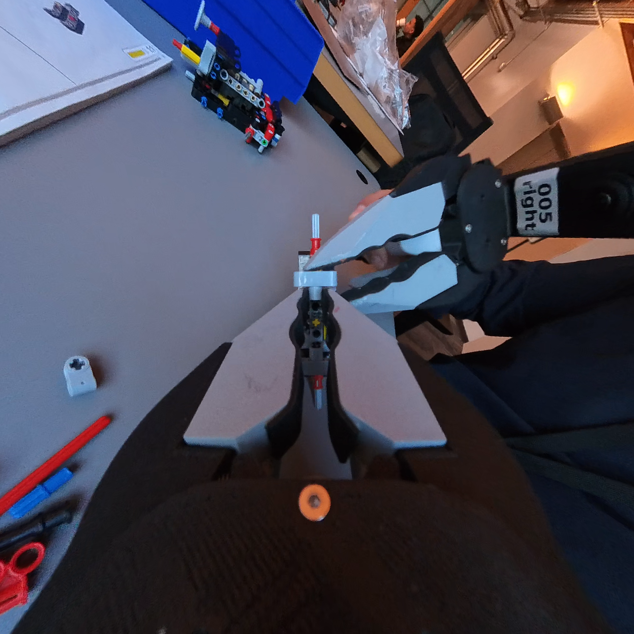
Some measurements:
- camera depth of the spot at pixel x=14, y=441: 3.7 inches.
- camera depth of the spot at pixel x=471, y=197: 6.8 inches.
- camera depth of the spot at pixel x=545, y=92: 158.9 inches.
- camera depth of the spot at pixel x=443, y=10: 109.3 inches.
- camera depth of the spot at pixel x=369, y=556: 1.7 inches.
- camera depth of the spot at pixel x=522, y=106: 163.8 inches.
